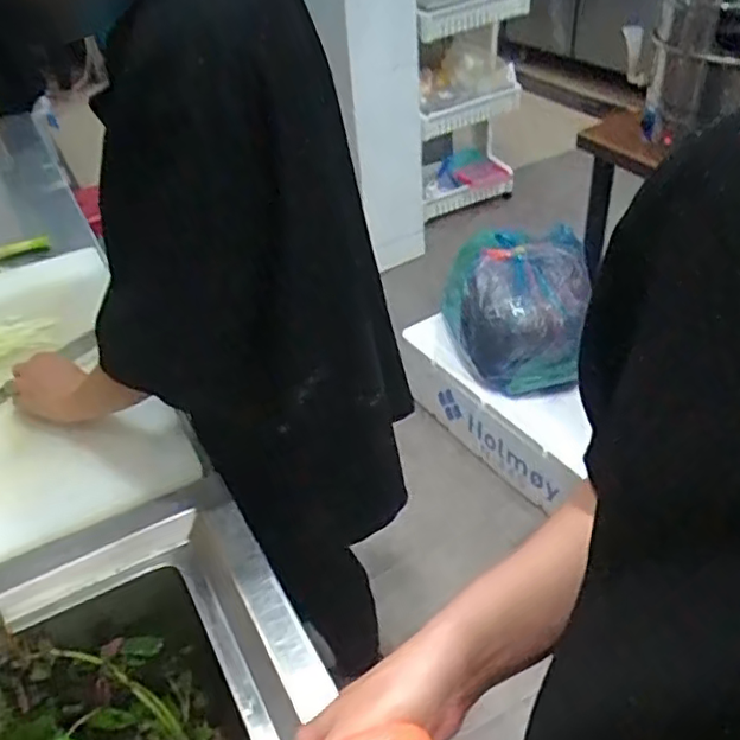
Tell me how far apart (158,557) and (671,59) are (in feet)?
4.674

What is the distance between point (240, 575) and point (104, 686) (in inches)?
7.97

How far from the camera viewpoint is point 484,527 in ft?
5.831

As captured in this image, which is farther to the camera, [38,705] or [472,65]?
[472,65]

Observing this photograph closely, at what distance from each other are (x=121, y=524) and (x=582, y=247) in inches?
53.30

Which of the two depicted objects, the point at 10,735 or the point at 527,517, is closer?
the point at 10,735

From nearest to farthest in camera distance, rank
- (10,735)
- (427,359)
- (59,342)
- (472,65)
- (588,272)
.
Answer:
(10,735) → (59,342) → (588,272) → (427,359) → (472,65)

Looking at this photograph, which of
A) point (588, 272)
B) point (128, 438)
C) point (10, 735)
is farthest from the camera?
point (588, 272)

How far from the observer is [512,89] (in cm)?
273.4

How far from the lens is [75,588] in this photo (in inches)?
28.27

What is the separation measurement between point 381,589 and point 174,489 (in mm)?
990

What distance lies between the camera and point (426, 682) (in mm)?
378

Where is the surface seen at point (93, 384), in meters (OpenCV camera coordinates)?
(-0.315, 0.017, 0.800)

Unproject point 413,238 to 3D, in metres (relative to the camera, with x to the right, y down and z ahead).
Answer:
(0.167, -0.505, 2.716)

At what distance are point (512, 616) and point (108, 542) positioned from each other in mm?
497

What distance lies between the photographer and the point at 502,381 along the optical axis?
5.600 feet

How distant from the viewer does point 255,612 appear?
0.661 meters

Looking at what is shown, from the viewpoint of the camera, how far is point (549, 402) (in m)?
1.753

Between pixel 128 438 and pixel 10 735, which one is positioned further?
pixel 128 438

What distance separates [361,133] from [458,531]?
1175 mm

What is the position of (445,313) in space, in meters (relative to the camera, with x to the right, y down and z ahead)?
(0.209, -0.156, 1.955)

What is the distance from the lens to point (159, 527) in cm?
76.0

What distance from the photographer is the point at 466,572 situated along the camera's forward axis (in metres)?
1.745
